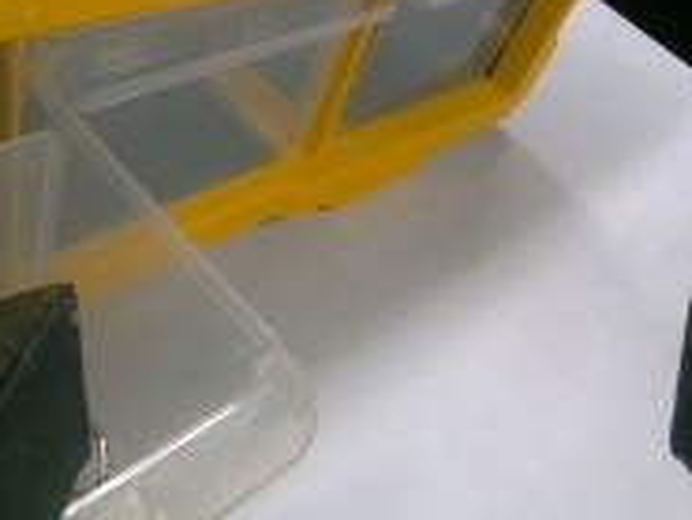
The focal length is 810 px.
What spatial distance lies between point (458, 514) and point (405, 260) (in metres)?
0.103

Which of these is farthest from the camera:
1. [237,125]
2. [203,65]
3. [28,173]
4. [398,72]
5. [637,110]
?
[637,110]

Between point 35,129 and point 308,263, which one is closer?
point 35,129

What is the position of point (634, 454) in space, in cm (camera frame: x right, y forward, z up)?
(10.1, 28.9, -6.9)

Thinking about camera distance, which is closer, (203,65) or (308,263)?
(203,65)

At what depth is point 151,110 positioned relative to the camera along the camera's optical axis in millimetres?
221

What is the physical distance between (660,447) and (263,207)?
16.6cm

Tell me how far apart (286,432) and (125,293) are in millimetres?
52

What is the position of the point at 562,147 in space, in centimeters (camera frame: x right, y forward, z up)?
(10.5, 40.3, 5.4)

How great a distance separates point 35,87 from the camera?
0.162 m

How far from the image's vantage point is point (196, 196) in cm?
26.7

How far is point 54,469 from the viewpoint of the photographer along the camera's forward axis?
8.4 cm

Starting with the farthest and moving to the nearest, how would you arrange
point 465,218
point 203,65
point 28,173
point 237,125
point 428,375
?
point 465,218, point 428,375, point 237,125, point 203,65, point 28,173

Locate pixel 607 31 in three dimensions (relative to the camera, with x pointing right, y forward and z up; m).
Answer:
(0.158, 0.504, 0.138)

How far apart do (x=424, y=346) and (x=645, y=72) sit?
0.279 m

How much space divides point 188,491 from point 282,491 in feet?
0.340

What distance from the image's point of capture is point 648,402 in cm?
30.9

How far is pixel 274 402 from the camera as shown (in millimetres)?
136

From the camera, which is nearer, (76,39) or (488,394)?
(76,39)

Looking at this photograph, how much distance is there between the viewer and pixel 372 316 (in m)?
0.290

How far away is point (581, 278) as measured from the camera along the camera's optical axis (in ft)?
1.124

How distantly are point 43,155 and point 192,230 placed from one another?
0.104 metres

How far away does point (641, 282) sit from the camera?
0.355 m
